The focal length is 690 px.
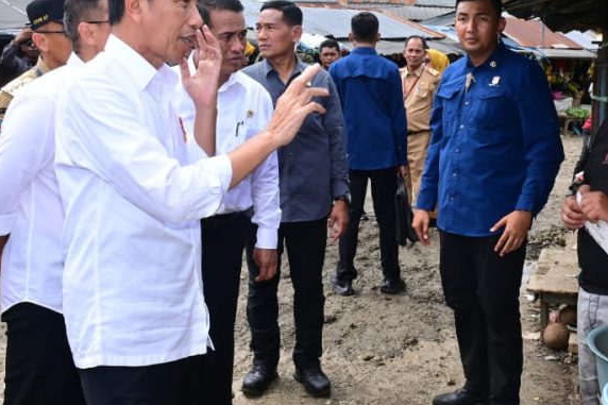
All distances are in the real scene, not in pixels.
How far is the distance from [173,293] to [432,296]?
4.12m

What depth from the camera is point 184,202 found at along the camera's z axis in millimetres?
1781

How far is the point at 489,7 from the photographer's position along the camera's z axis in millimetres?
3278

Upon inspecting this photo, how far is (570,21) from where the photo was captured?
28.5 feet

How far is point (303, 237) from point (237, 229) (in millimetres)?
847

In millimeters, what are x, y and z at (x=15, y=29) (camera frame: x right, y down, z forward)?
(-3578, -2172, 8932)

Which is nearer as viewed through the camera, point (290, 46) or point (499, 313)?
point (499, 313)

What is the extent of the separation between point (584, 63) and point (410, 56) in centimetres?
2063

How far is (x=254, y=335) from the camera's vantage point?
4113 mm

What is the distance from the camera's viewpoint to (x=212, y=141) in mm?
2227

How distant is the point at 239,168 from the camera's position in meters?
1.88

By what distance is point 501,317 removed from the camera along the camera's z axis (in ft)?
10.9

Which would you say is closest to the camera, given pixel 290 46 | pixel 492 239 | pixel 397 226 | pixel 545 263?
pixel 492 239

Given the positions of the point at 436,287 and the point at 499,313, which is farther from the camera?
the point at 436,287

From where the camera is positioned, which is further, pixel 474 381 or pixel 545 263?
pixel 545 263

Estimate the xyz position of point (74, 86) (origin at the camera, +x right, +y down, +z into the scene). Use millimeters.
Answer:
(-594, -304, 1858)

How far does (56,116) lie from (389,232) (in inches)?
169

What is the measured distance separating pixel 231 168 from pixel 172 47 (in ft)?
1.34

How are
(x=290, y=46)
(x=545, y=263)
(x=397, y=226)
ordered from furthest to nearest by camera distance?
(x=397, y=226) > (x=545, y=263) > (x=290, y=46)

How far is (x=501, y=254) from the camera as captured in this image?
3211mm

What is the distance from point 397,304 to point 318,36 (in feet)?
30.4

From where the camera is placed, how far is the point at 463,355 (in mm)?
3785

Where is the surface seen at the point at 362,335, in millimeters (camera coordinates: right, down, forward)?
(439, 973, 5041)
